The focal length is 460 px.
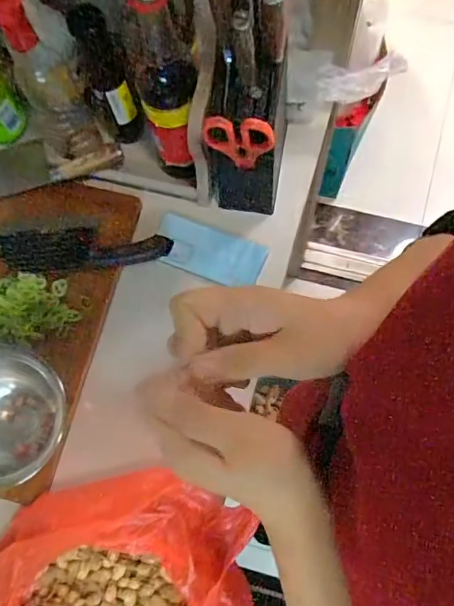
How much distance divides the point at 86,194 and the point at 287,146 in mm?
311

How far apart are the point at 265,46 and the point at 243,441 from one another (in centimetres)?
43.2

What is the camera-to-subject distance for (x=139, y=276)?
666 mm

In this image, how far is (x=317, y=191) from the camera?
1601 mm

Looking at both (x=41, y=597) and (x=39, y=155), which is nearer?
(x=41, y=597)

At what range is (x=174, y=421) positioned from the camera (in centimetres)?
24.6

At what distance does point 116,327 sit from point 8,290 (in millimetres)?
155

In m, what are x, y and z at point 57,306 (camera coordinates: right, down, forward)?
(-0.236, 0.009, 0.654)

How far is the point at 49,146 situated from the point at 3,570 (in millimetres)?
579

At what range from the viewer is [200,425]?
9.78 inches

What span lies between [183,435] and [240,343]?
0.199ft

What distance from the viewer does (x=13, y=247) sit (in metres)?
0.683

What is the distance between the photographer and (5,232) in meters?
0.692

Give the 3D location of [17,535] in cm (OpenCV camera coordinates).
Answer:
(-24.0, 26.8, 50.2)

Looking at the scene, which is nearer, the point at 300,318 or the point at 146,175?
the point at 300,318

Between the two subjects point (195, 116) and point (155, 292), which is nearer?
point (195, 116)

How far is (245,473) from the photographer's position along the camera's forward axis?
0.246 m

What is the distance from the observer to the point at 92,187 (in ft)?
2.362

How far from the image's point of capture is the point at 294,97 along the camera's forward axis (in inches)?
27.71

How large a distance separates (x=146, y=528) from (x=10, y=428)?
0.790ft

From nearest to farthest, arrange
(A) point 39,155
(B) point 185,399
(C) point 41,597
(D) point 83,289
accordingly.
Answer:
(B) point 185,399 → (C) point 41,597 → (D) point 83,289 → (A) point 39,155

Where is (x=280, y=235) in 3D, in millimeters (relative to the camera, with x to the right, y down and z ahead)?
(83, -99, 737)

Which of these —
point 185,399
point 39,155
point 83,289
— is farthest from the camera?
point 39,155
